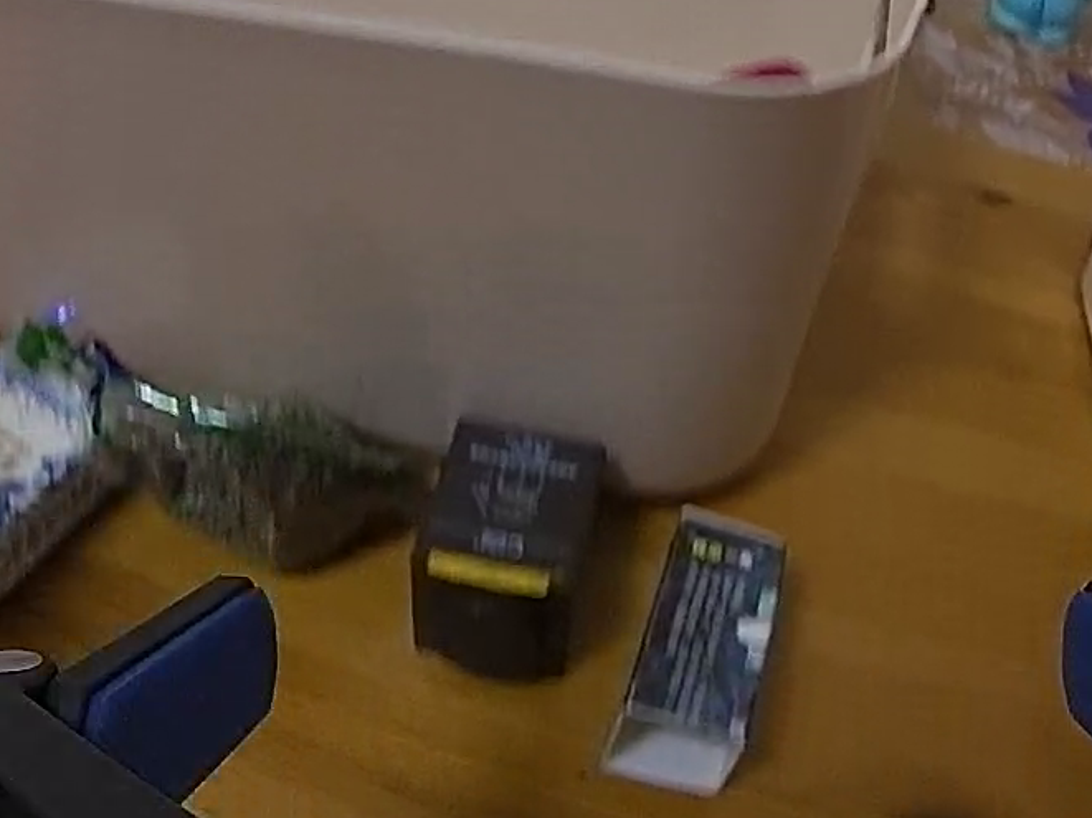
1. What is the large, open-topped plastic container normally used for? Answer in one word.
Storage
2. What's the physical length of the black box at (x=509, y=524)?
about 5.2cm
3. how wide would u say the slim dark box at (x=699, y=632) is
about 2.5cm
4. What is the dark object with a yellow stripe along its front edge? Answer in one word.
Box
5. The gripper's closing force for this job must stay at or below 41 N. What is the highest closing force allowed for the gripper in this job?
The highest closing force allowed is 41 N.
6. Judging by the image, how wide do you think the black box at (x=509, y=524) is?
about 3.3cm
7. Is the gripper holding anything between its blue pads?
No, there is nothing held between the blue pads.
